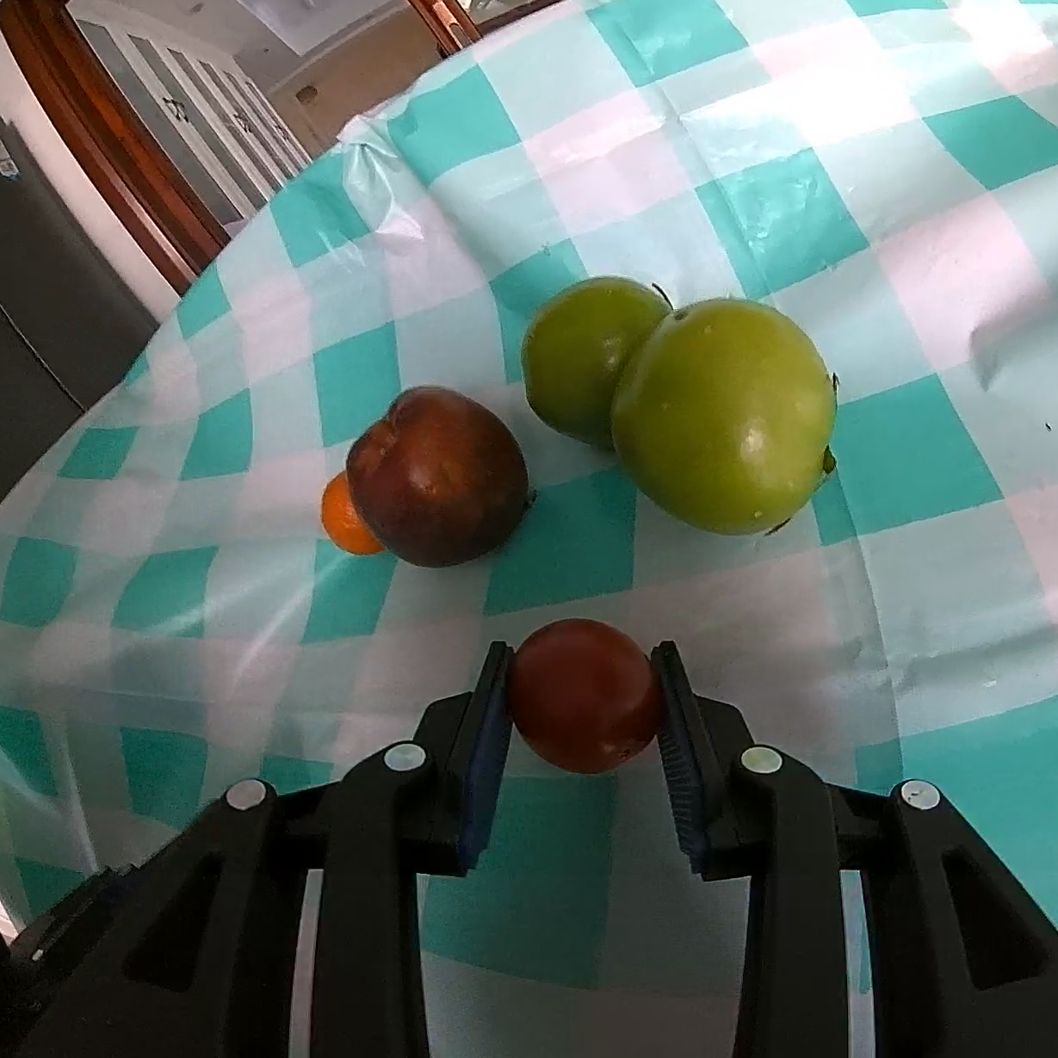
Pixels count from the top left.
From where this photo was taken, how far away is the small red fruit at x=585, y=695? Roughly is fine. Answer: 4 inches.
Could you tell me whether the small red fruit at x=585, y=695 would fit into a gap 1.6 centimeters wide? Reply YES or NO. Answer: NO.
